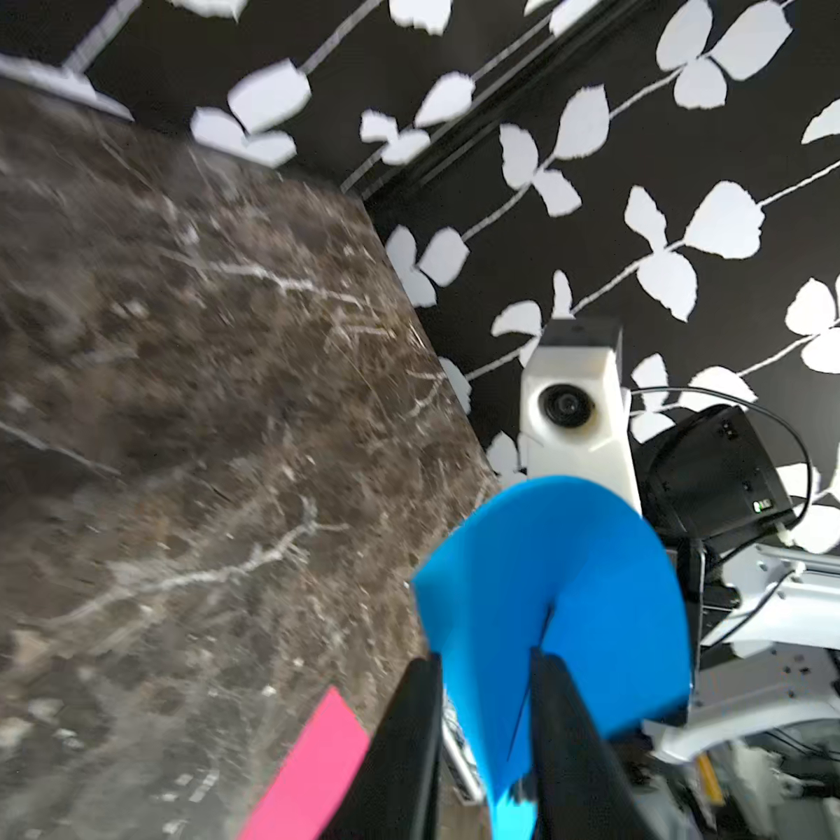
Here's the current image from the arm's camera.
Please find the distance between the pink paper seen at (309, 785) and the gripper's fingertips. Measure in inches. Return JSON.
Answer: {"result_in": 12.5}
